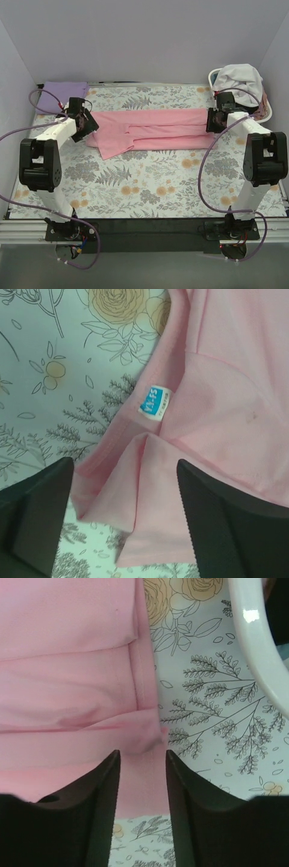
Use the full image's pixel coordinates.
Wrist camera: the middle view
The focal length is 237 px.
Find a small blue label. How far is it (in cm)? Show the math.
Pixel: (154, 402)
Edges: (148, 418), (161, 386)
Apparent size = sqrt((161 - 148)^2 + (418 - 386)^2) = 35 px
Actual size ≈ 2.5 cm
Distance = focal length * actual size / apparent size = 237 * 2.5 / 35 = 16.9 cm
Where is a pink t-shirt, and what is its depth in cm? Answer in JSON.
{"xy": [238, 379], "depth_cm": 18.2}
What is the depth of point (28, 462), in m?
0.179
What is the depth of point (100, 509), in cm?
19.5
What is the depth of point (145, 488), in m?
0.199
